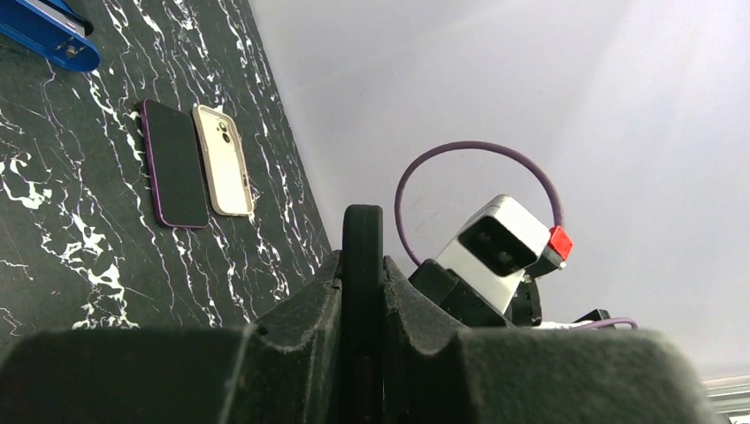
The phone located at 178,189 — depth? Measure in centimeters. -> roughly 42.6 cm
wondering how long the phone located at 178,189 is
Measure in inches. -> roughly 5.8 in
